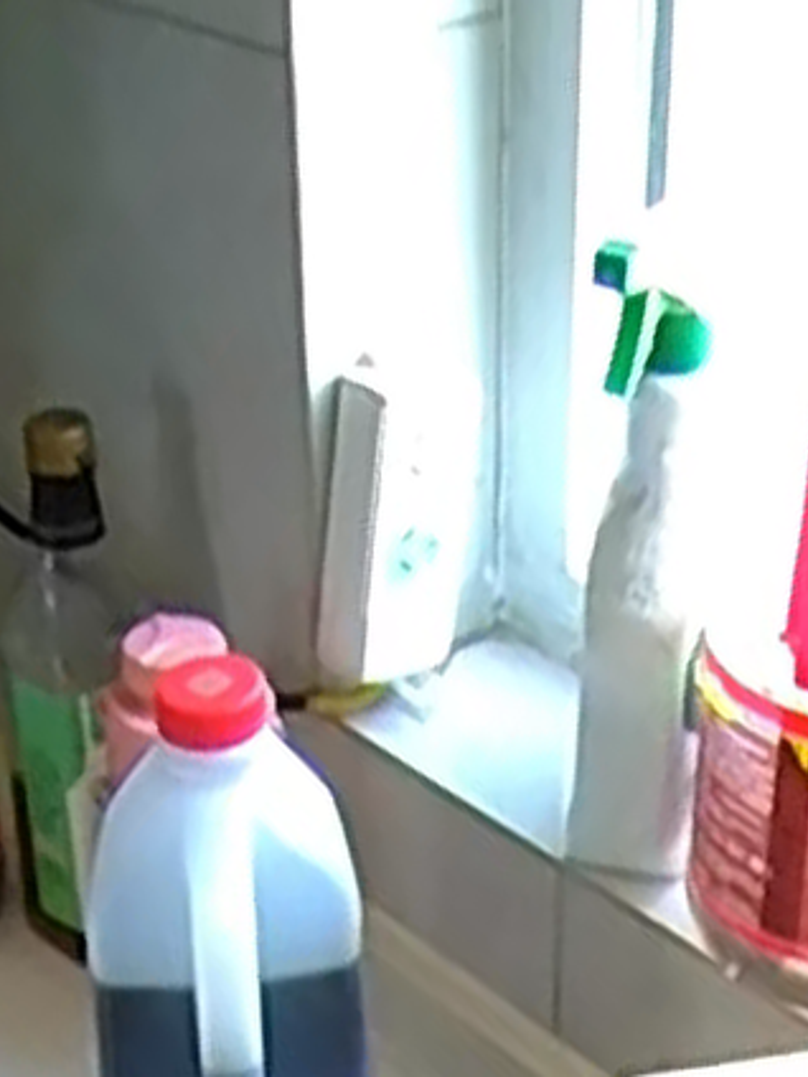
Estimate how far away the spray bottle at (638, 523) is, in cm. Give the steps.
Edges: (638, 250), (610, 869)
Real size ≈ 21.8 cm
Apparent size = √((638 - 610)² + (869 - 250)²) = 620 px
Focal length ≈ 1950 px
Distance = focal length · real size / apparent size = 1950 · 21.8 / 620 = 68.6 cm
